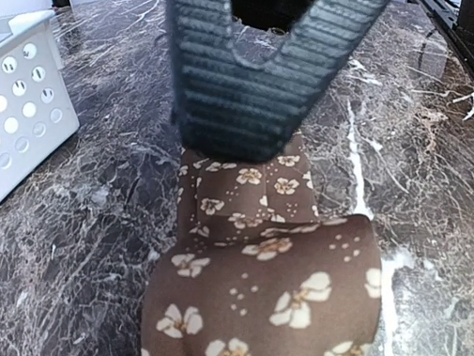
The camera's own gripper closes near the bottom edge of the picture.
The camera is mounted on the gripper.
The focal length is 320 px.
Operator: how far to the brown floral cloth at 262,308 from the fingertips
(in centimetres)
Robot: 5.0 centimetres
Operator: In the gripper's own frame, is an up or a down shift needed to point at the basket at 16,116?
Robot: up
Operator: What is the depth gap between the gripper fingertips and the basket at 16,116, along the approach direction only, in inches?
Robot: 3.4 inches
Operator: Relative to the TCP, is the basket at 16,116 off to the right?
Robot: no
